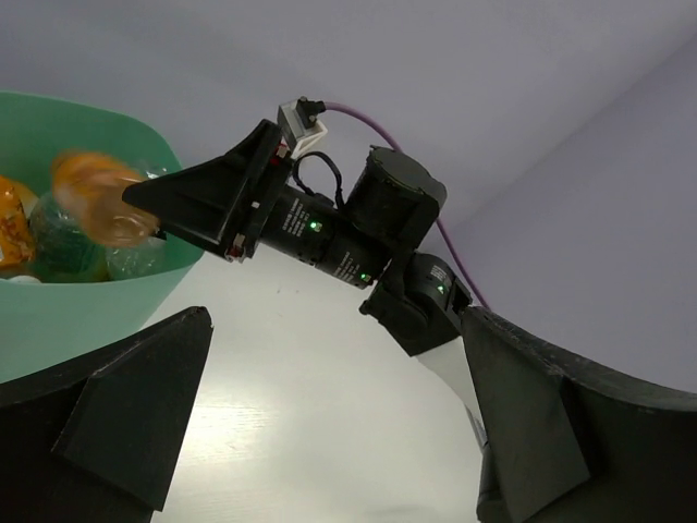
point-to-point distance the surface at 445,129–the surface at 359,326 (centimeters): 44.3
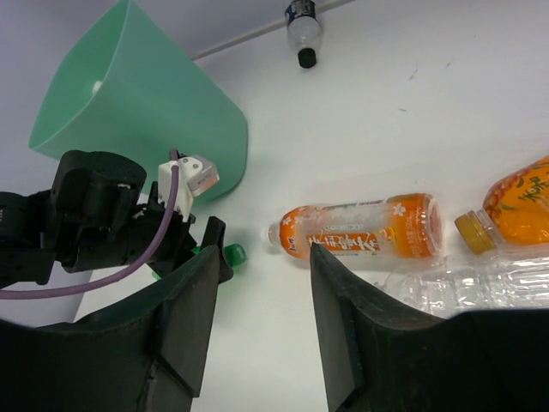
point-to-point distance the surface at 258,241–the surface at 420,35 (centimeters): 36.9
